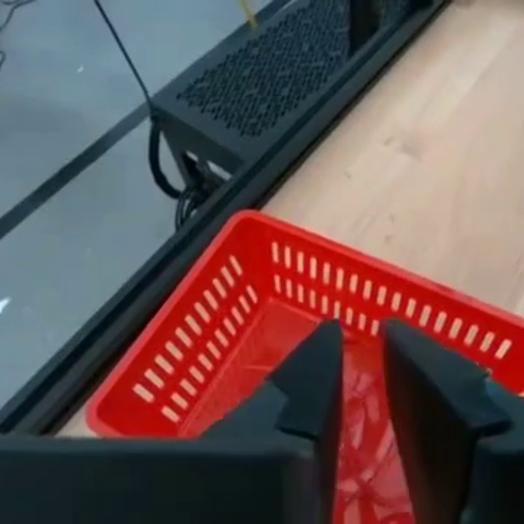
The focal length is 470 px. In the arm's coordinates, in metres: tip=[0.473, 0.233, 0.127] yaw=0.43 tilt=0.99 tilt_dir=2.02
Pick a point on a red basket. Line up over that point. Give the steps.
Red basket: at (221, 313)
Where the gripper would land: (355, 476)
Error right in the picture: about -0.061 m
Error up in the picture: about 0.068 m
Picture right, in the arm's axes = (cos(yaw), sin(yaw)) = (cos(0.43), sin(0.43)) = (0.909, 0.417)
Picture up, in the arm's axes = (-sin(yaw), cos(yaw)) = (-0.417, 0.909)
Move = error right * picture right + error up * picture up = -0.061 * (0.909, 0.417) + 0.068 * (-0.417, 0.909) = (-0.084, 0.036) m
New position = tip + move = (0.473, 0.233) + (-0.084, 0.036) = (0.389, 0.269) m
Distance to move = sqrt((-0.084)^2 + 0.036^2) = 0.091 m
Lined up before the move (within 0.02 m)? 0.091 >= 0.02, so no
